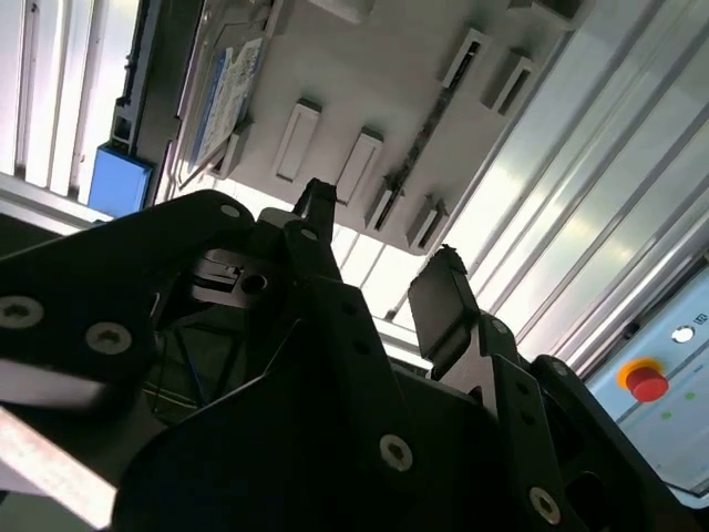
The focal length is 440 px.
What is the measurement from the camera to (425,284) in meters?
0.151

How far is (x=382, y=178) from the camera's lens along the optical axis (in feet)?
1.059

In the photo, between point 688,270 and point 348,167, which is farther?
point 688,270

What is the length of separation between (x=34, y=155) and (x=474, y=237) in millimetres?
345

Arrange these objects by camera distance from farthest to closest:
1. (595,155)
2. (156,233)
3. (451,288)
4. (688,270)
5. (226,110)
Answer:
(688,270) > (595,155) > (226,110) > (451,288) > (156,233)

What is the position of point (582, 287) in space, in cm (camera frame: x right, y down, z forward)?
(19.8, 2.0, 37.7)

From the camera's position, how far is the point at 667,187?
33.1 centimetres

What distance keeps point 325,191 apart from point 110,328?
0.297ft

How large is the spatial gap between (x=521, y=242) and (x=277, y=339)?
0.303 meters

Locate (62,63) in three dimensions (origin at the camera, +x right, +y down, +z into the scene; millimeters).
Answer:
(-197, -136, 295)

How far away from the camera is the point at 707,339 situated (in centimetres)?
36.2

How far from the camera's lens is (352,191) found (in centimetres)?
32.1

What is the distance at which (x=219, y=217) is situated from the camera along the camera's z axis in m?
0.098

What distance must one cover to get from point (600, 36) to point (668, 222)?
0.521ft

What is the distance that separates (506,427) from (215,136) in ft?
0.681

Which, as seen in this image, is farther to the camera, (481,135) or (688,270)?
(688,270)

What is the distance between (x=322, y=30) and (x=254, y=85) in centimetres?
5.7

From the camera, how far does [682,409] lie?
40.5 centimetres

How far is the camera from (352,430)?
0.063 metres

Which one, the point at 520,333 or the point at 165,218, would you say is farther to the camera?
the point at 520,333

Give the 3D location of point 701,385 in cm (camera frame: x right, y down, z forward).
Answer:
(31.3, 10.9, 39.0)

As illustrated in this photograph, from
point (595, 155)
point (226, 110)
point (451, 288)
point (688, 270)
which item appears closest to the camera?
point (451, 288)

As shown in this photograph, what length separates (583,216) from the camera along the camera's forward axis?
0.345 meters
